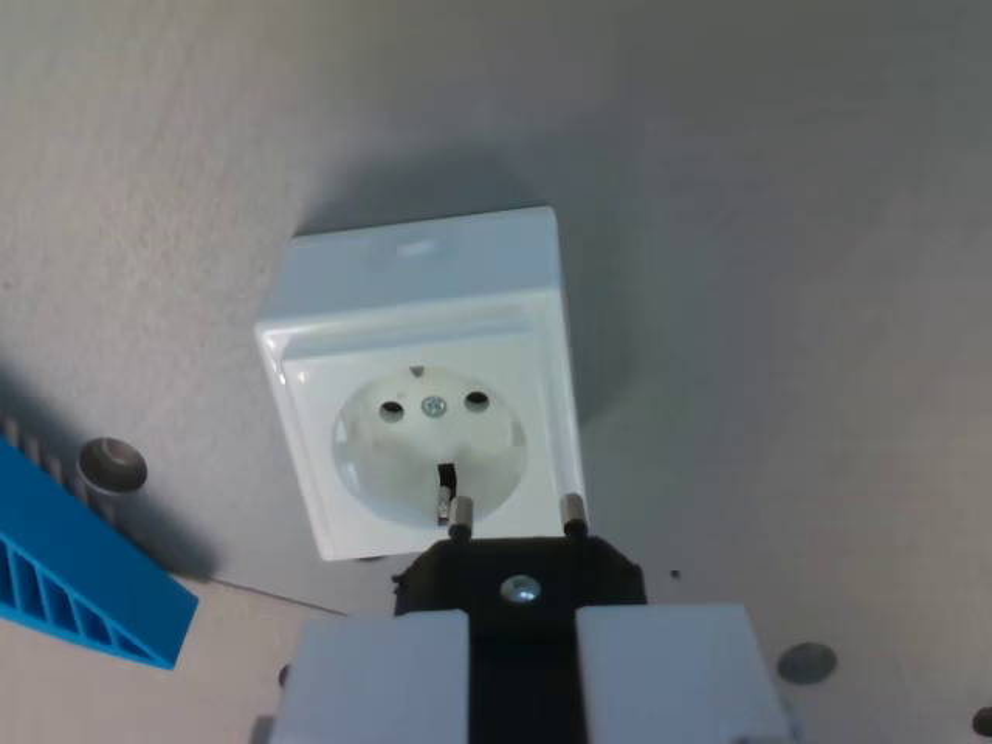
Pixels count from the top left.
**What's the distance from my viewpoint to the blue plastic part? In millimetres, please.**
236 mm

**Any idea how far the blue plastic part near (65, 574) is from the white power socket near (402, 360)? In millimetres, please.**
114 mm

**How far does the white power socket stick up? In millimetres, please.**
51 mm

